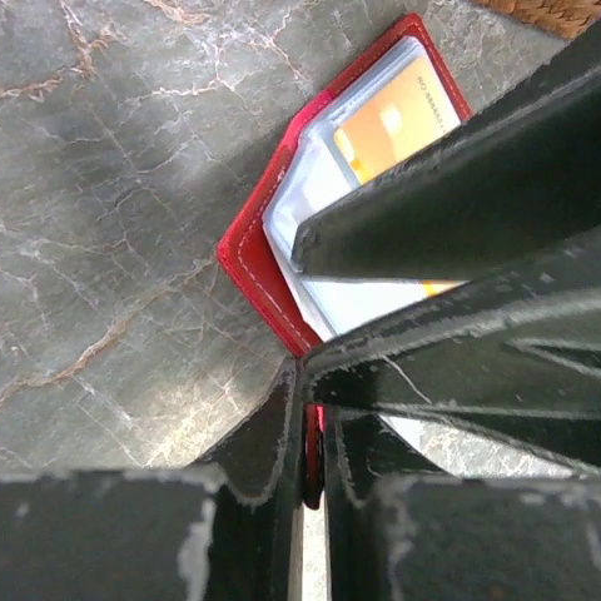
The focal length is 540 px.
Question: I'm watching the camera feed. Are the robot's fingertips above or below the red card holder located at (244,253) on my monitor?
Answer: Below

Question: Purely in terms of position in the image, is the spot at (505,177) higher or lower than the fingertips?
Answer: Higher

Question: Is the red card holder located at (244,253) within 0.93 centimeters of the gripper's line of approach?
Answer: No

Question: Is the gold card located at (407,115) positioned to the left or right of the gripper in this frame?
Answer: right

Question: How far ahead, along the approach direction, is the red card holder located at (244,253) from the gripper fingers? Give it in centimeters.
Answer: 4.4

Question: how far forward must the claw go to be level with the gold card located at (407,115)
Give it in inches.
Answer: 4.3

